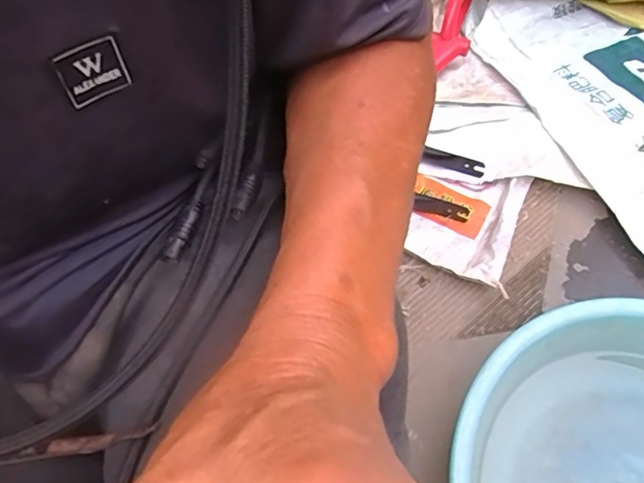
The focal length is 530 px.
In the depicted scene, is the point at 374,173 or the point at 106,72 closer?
the point at 106,72

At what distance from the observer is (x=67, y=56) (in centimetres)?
18.0

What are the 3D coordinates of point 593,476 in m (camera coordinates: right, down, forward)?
(0.293, 0.250, 0.561)

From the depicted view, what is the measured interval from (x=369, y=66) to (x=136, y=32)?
0.361 ft

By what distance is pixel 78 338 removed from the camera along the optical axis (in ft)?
0.902

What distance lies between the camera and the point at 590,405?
0.591m

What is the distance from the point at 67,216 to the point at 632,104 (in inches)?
33.55

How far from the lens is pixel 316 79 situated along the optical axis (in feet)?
0.852

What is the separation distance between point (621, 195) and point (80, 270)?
0.709m

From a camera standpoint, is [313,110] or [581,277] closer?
[313,110]

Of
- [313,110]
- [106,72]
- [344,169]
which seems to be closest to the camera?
[106,72]

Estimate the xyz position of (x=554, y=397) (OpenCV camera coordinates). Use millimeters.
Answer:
(270, 180, 602)

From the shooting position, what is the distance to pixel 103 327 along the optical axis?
271 millimetres

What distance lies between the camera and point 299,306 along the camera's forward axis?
18.3 cm

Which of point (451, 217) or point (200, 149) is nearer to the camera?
point (200, 149)

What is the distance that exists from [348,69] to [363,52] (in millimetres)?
12

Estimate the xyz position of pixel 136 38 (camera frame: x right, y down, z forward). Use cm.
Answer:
(-6.5, -7.3, 19.0)

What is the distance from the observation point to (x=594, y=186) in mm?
734

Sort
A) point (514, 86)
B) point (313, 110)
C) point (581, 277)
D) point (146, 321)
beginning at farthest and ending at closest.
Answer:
point (514, 86) → point (581, 277) → point (146, 321) → point (313, 110)

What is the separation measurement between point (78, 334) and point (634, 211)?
27.95 inches

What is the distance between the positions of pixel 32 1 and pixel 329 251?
12.1 cm

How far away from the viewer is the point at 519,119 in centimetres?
83.6

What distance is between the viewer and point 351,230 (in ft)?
0.677
